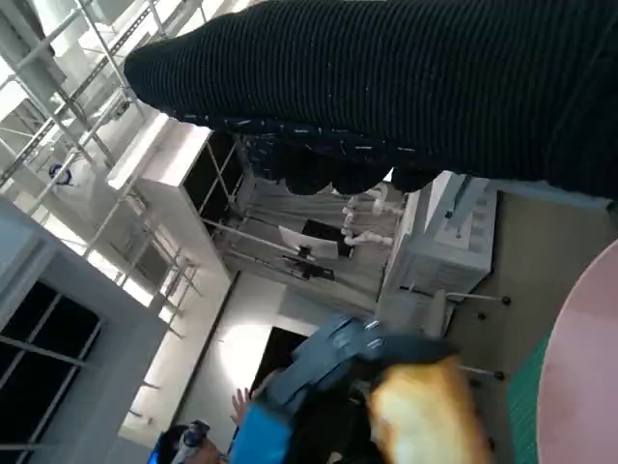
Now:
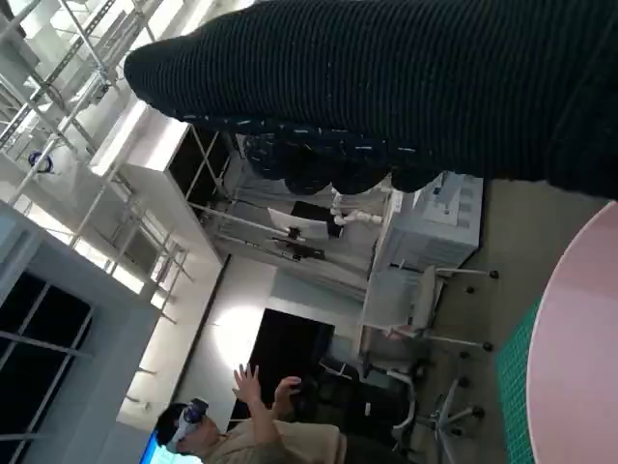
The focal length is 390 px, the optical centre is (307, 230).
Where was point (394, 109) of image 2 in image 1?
on the gripper
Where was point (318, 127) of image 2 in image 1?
on the gripper
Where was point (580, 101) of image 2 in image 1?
on the gripper
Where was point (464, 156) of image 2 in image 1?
on the gripper
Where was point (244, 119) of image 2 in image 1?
on the gripper
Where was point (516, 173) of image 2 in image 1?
on the gripper
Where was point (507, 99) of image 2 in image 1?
on the gripper
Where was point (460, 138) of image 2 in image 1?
on the gripper
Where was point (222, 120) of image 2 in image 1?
on the gripper
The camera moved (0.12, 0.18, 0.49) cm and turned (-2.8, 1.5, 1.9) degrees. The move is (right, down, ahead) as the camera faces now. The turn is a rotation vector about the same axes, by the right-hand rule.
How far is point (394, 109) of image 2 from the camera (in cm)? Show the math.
In image 1: it moves with the camera, so can't triangulate
Depth by eye ≈ 7.4 cm
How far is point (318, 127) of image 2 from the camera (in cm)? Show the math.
In image 1: it moves with the camera, so can't triangulate
Depth by eye ≈ 8.1 cm
